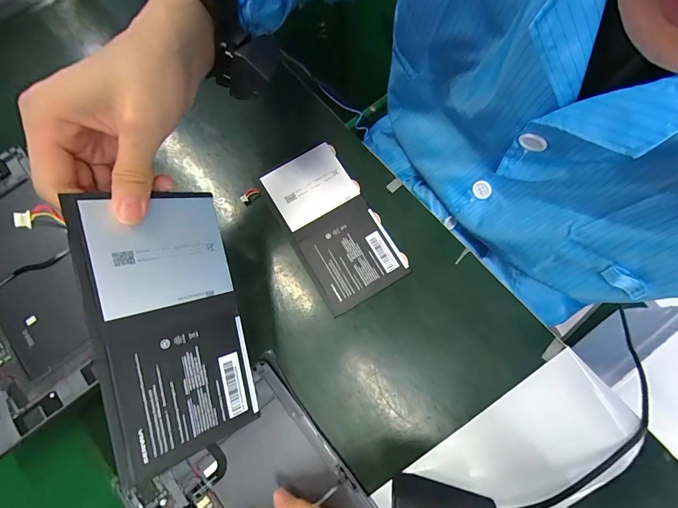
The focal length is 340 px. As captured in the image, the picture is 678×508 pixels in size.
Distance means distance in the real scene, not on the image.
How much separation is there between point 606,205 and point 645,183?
2.6 cm

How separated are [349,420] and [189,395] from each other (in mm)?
150

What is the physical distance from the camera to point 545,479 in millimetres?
278

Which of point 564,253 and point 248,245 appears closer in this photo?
point 564,253

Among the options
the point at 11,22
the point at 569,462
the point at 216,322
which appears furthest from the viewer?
the point at 11,22

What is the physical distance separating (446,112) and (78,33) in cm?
44.7

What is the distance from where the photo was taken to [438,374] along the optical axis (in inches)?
12.54

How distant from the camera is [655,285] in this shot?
235 millimetres

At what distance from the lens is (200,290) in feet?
0.775

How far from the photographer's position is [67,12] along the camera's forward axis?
0.430 m

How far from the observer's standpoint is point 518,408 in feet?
1.000

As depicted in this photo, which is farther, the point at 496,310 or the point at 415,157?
the point at 415,157

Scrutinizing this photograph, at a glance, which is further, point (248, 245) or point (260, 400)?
point (248, 245)

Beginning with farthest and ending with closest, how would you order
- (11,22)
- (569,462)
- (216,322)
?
(11,22), (569,462), (216,322)

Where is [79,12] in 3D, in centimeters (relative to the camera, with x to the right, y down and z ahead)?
(-32.9, -30.7, 42.8)

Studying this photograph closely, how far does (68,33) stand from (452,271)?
516 millimetres

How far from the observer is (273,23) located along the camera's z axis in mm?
311

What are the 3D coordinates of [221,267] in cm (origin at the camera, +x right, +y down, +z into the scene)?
(-8.7, 1.0, 25.2)

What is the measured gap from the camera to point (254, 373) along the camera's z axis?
31.6 centimetres

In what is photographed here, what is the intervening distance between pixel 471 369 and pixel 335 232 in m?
0.186

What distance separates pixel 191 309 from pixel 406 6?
0.914 feet

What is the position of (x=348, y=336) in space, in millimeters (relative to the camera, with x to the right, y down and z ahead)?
(10, 79, 324)

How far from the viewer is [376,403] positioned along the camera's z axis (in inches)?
12.29
